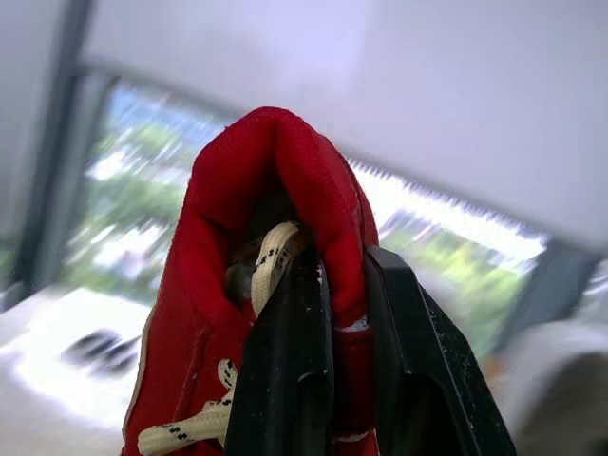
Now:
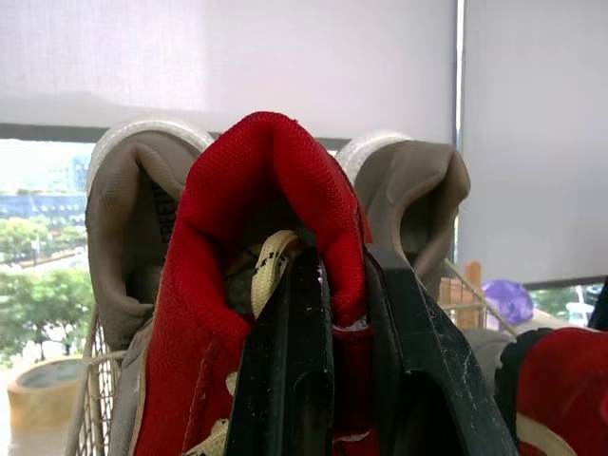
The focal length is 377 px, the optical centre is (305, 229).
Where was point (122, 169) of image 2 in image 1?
hidden
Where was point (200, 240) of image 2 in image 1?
on the gripper
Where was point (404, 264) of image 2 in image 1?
on the gripper
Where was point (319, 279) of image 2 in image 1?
on the gripper
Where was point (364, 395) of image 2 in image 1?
on the gripper
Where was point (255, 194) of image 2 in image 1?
on the gripper
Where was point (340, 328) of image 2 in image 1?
on the gripper
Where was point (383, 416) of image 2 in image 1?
on the gripper
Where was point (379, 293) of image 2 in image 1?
on the gripper
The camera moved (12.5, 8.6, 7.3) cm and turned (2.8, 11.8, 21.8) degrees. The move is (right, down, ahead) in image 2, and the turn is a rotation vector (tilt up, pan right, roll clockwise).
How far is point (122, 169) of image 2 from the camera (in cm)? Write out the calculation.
Match in image 1: hidden, so can't triangulate
Depth by eye ≈ 16.2 cm
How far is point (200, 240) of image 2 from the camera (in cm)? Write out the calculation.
Match in image 1: it moves with the camera, so can't triangulate
Depth by eye ≈ 9.6 cm
